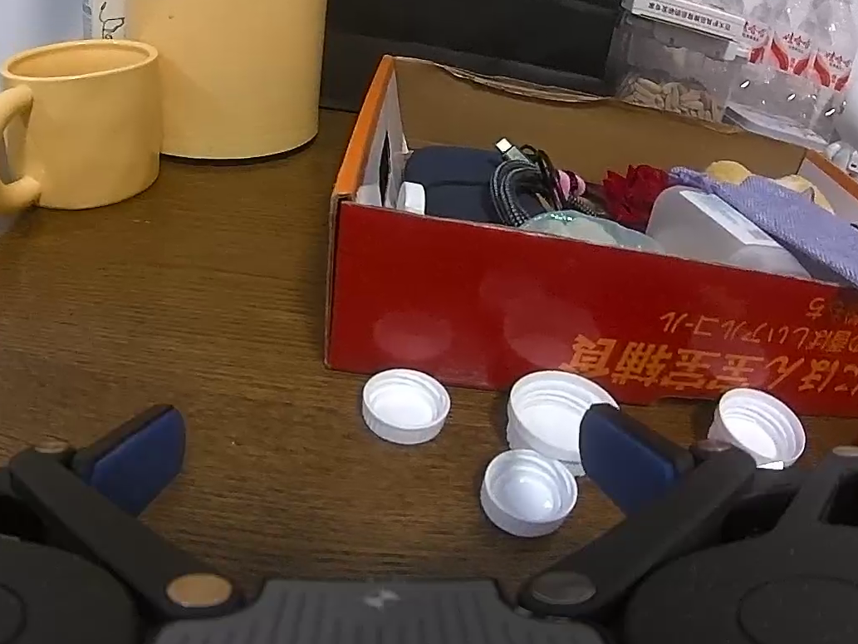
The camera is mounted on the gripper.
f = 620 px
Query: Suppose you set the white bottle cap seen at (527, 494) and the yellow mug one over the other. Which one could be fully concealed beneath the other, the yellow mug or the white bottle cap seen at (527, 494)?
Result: the white bottle cap
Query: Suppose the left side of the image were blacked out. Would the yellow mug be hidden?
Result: yes
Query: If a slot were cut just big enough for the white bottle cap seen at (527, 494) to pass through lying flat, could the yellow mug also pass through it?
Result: no
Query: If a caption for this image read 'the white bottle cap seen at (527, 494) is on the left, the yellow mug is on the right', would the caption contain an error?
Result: yes
